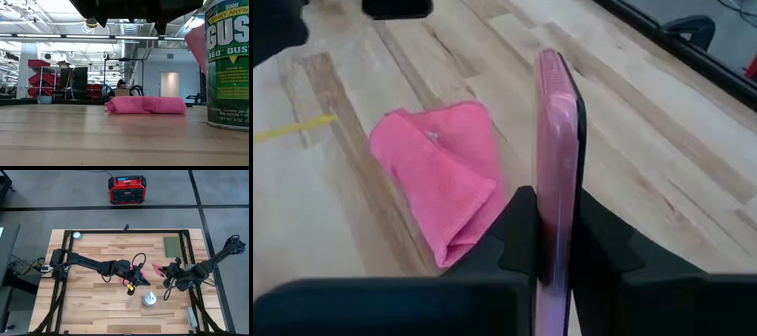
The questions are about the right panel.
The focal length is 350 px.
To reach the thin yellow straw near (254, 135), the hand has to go left.
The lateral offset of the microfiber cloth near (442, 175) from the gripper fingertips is 0.076 m to the left.
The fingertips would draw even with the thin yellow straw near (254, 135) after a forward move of 0.247 m.
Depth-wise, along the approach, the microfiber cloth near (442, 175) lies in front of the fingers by 0.172 m.
